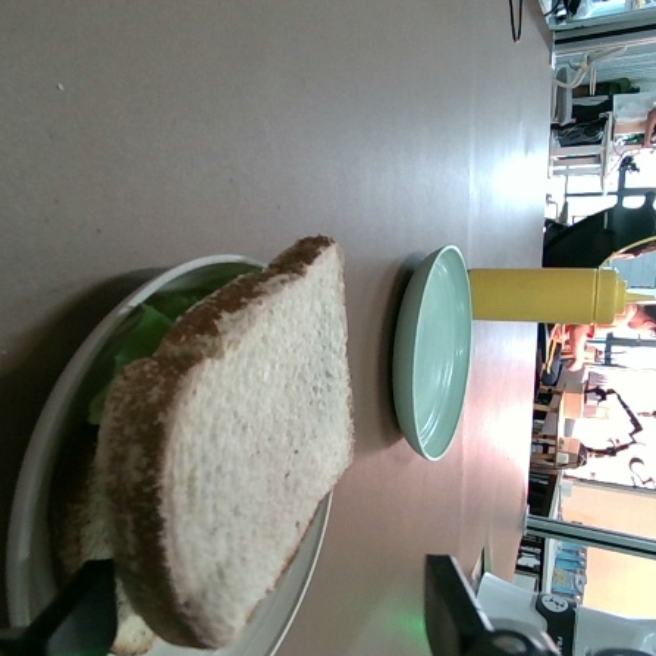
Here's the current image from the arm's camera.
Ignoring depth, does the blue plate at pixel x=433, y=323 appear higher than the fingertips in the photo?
Yes
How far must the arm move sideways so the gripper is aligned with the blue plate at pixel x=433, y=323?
13.3 cm right
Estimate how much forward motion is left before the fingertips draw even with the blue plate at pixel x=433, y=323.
Approx. 41.2 cm
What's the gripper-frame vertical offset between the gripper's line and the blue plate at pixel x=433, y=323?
6.1 cm up
